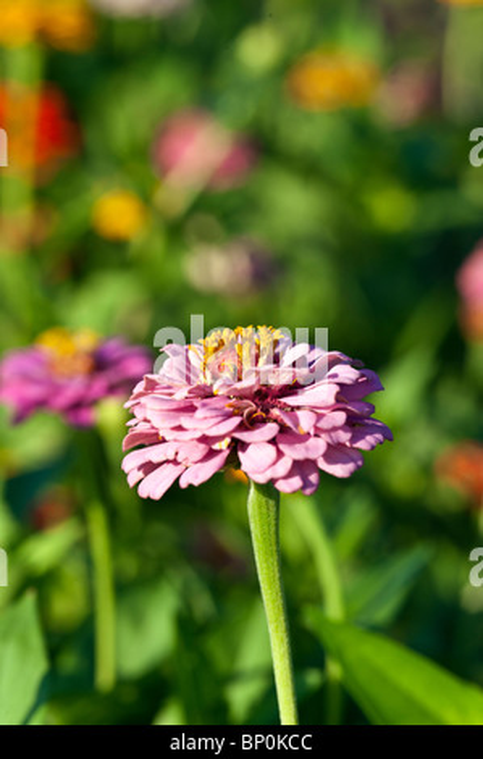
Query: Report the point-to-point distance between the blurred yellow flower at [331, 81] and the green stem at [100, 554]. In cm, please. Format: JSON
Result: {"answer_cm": 47.4}
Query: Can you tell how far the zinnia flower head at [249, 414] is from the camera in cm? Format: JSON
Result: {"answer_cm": 41.7}
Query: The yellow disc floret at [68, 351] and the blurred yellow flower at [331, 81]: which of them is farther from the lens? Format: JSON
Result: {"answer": "blurred yellow flower"}
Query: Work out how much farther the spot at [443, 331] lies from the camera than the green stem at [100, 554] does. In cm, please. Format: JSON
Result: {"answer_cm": 31.7}
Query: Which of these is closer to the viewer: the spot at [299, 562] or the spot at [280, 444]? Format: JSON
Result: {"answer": "spot at [280, 444]"}
